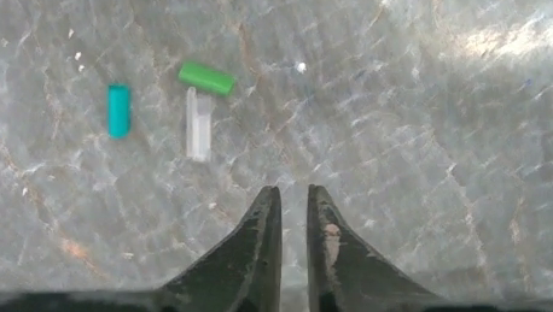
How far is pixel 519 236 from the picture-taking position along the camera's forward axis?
0.323 metres

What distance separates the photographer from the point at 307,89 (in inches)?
11.93

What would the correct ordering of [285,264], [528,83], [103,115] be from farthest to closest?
1. [285,264]
2. [103,115]
3. [528,83]

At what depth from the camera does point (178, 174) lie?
333 millimetres

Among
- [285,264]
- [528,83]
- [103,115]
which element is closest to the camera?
[528,83]

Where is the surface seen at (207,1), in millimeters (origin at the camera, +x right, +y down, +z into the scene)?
(-39, -87, 291)

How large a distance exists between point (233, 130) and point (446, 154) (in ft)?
0.421

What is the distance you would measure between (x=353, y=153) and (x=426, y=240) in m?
0.076

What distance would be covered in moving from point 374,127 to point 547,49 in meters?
0.104

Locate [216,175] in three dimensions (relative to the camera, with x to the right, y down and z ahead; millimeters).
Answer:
(-37, 12, 330)

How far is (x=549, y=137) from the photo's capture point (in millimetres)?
297

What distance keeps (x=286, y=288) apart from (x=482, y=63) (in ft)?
0.628

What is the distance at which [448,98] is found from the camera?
11.62 inches

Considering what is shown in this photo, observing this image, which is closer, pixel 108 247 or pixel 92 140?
pixel 92 140

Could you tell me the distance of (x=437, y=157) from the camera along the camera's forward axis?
30.9 cm

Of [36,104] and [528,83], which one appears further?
[36,104]

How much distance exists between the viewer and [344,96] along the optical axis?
0.302 meters

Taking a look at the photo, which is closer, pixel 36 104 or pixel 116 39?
pixel 116 39

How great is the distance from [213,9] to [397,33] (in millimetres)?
104

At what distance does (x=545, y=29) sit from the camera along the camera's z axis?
27.5 centimetres

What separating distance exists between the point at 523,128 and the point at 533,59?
0.133 ft

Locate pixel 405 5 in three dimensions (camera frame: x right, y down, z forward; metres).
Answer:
(0.070, -0.083, 0.279)

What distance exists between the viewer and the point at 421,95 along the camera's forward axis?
0.973 ft
